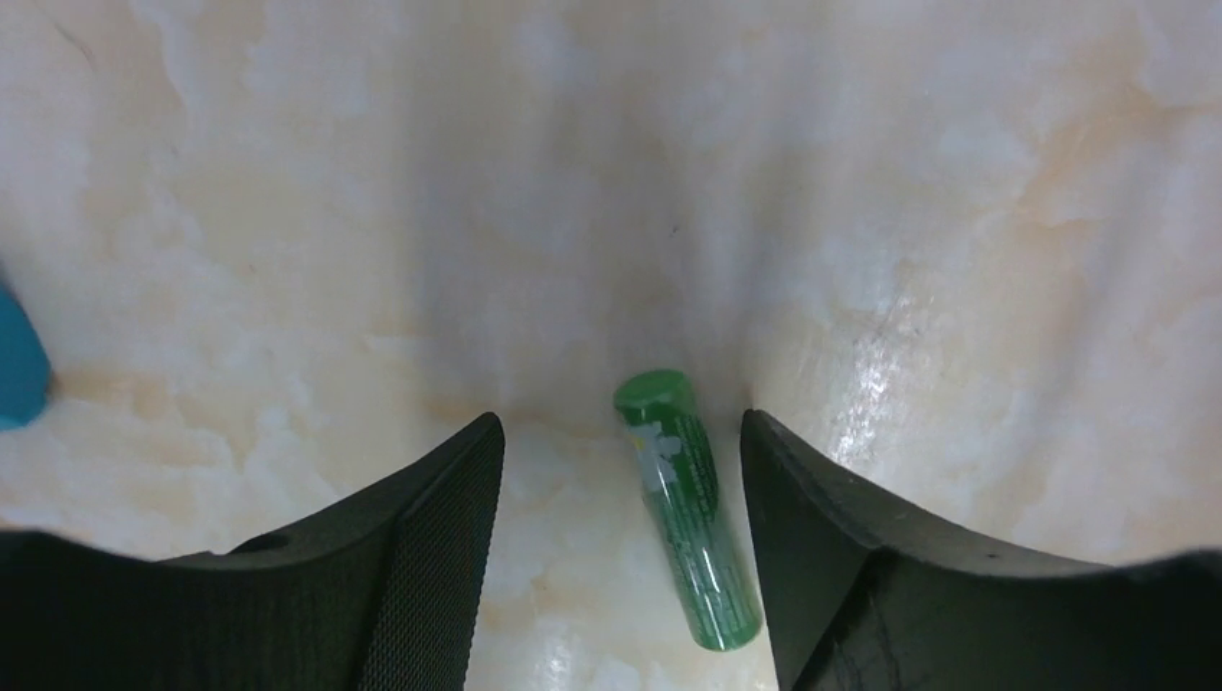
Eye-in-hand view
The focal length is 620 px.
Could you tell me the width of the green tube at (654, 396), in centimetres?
1.6 centimetres
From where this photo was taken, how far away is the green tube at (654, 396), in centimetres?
14.3 centimetres
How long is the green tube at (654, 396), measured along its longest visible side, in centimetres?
7.5 centimetres
